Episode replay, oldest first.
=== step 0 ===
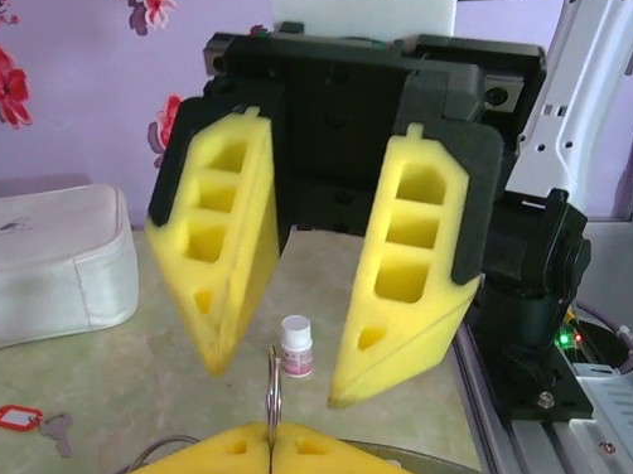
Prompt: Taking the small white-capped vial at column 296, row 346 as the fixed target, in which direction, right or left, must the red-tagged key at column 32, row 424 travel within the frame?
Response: right

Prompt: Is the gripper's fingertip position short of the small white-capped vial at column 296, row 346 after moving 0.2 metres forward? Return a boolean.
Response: true

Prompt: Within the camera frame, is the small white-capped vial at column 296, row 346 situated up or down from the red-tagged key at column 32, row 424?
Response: up

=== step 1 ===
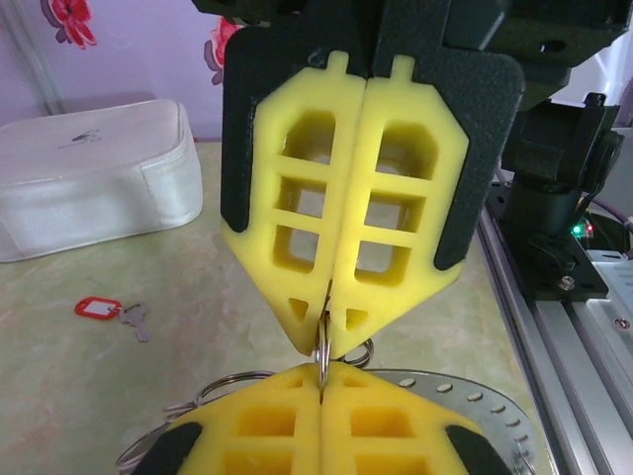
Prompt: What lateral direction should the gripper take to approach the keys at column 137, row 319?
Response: left

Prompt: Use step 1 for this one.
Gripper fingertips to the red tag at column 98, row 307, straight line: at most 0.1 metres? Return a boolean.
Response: false

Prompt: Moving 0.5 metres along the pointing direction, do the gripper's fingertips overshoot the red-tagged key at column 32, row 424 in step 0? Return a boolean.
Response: true

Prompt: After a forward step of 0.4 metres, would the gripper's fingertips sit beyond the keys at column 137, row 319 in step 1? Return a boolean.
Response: true

